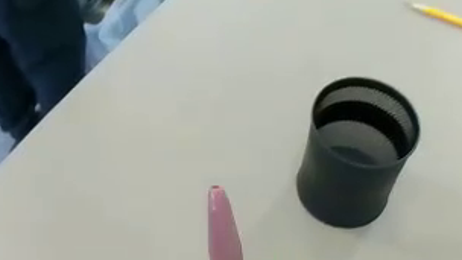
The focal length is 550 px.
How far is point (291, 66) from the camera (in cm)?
55.6
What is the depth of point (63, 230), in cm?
45.7
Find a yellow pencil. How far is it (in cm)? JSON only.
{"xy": [435, 12], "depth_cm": 59.9}
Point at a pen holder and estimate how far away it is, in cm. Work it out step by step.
Position in the image: (365, 126)
Edge pixels: (317, 219), (384, 86)
Size in pixels = sqrt((384 - 317)^2 + (219 - 86)^2) = 149 px
Physical size ≈ 12.3 cm
Depth = focal length * physical size / size in pixels = 550 * 12.3 / 149 = 45.4 cm
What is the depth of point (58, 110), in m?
0.525
